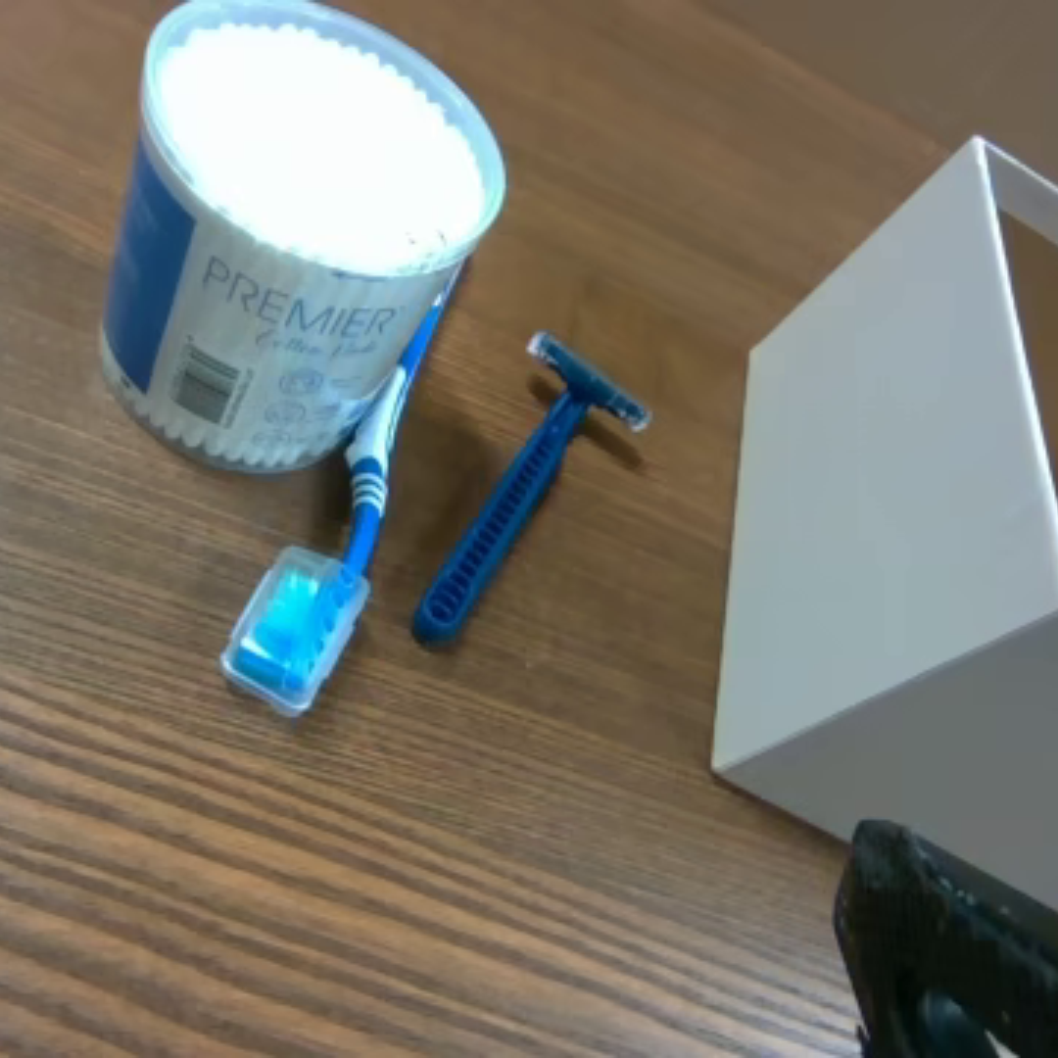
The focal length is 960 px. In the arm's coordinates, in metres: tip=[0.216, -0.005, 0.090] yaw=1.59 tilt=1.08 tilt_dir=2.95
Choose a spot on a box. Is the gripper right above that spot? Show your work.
Box: pixel (1021, 680)
Spot straight below the gripper: (169, 1001)
Offset right in the picture ≈ 0.146 m
Offset up in the picture ≈ 0.056 m
Picture right, in the arm's axes = (cos(yaw), sin(yaw)) = (cos(1.59), sin(1.59)) = (-0.019, 1.000)
Picture up, in the arm's axes = (-sin(yaw), cos(yaw)) = (-1.000, -0.019)
Move = offset right × picture right + offset up × picture up = 0.146 × (-0.019, 1.000) + 0.056 × (-1.000, -0.019) = (-0.059, 0.145) m
Goal = tip + move = (0.216, -0.005) + (-0.059, 0.145) = (0.157, 0.140) m
Length of the move = √((-0.059)² + 0.145²) = 0.157 m
Lined up (within 0.02 m)? 0.157 ≥ 0.02, so no
